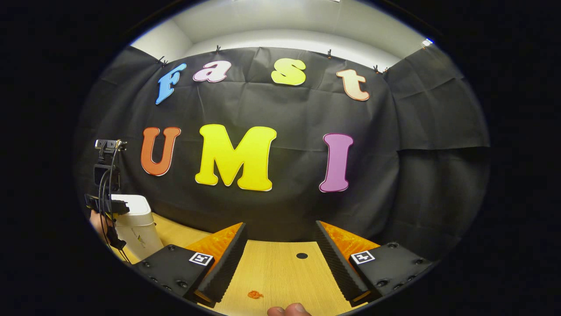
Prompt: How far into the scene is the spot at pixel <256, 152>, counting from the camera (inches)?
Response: 23.1 in.

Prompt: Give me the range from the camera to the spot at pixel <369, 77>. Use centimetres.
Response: 68.5 cm.

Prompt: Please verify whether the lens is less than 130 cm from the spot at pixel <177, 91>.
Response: Yes.

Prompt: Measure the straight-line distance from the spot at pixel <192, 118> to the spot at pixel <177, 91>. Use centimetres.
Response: 25.5 cm.

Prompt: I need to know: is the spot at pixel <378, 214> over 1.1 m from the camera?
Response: No.

